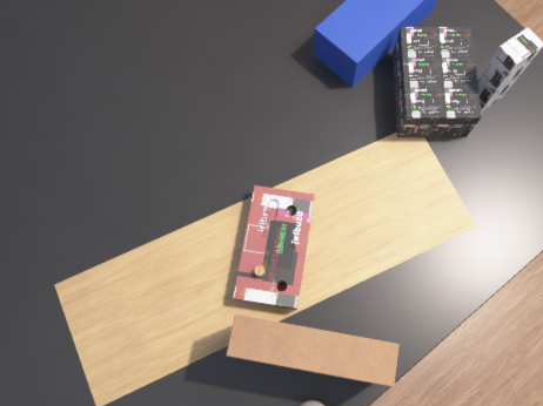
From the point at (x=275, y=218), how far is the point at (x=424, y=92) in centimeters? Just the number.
32.5

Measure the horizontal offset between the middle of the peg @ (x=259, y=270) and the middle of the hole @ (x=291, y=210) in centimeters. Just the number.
11.3

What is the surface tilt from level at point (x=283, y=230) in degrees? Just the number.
0

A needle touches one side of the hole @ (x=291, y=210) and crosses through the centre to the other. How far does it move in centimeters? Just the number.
1.9

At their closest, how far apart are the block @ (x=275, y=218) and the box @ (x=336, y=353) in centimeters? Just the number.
2.8

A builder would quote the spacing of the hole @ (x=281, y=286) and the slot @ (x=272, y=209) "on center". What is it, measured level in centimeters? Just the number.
12.7

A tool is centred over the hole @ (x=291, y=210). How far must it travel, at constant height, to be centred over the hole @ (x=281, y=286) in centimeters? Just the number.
12.5

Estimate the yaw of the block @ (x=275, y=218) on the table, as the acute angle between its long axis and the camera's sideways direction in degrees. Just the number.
80

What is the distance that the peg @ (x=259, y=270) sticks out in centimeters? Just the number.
1.2

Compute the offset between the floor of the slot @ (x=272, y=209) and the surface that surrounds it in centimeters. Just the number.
0.6

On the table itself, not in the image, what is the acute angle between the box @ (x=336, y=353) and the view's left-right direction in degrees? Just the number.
11

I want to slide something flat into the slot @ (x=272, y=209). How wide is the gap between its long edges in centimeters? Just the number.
1.7

